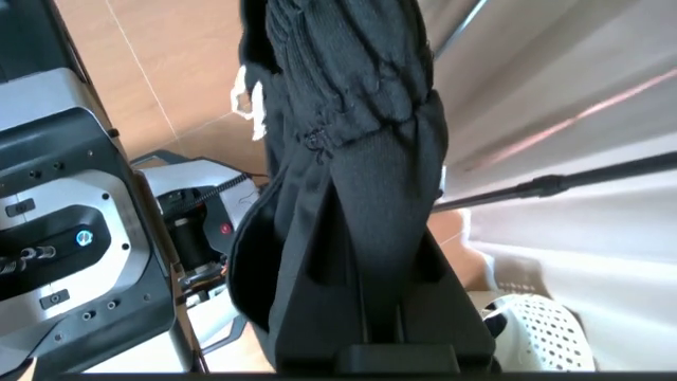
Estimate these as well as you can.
Query: At what distance from the camera does the spot at pixel (x=513, y=232) appear, in mm?
Result: Estimated at 1047 mm.
Query: Tell me the distance from the camera to the spot at pixel (x=603, y=108). Give it in mm.
Result: That's 608 mm.
Query: For my depth test, please say which of the spot at pixel (x=453, y=77) and the spot at pixel (x=16, y=205) is the farther object.
Result: My answer is the spot at pixel (x=453, y=77).
Query: is the spot at pixel (x=170, y=68) more distant from the lens than the spot at pixel (x=574, y=142)
Answer yes or no.
Result: Yes
Query: What is the true 3D distance from the spot at pixel (x=16, y=205) to the spot at pixel (x=603, y=108), in mm?
Result: Approximately 881 mm.
Query: So how far away from us is the spot at pixel (x=196, y=47) in this picture, in mm?
Result: That's 1276 mm.
Query: How distant is the spot at pixel (x=196, y=47) from the spot at pixel (x=513, y=232), in mm?
Result: ~1296 mm
